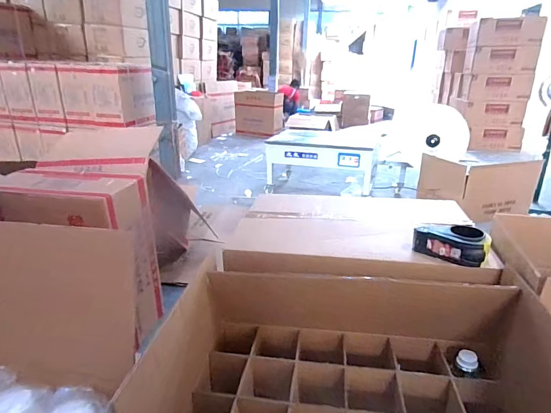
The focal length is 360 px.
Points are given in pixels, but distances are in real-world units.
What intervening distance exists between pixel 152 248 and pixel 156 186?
1.183 ft

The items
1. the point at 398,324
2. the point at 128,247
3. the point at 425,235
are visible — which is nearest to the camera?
the point at 425,235

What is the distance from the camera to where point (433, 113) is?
260.8 cm

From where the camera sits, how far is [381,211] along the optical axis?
1145 mm

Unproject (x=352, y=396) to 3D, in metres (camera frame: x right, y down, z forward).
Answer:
(0.166, 0.410, 0.780)

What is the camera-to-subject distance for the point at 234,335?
986mm

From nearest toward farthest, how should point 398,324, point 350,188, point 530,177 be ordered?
point 398,324, point 530,177, point 350,188

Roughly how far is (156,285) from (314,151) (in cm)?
156.4

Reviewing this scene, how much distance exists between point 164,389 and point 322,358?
421 millimetres

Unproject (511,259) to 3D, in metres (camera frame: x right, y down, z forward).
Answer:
(0.501, 0.113, 0.769)

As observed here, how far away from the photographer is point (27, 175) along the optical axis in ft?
4.138

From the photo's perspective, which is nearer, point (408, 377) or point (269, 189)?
point (408, 377)

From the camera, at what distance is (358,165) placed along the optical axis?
2505mm

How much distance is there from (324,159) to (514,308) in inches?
78.55

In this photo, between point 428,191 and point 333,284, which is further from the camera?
point 428,191

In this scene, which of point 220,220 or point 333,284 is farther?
point 220,220

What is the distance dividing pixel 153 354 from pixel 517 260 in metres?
0.727

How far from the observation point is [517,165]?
215.3 centimetres

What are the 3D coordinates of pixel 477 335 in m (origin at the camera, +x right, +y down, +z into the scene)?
(0.464, 0.298, 0.832)

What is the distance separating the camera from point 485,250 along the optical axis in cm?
78.4

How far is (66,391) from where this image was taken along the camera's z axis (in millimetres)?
621

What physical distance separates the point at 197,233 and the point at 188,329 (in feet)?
5.054

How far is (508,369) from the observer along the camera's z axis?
30.34 inches
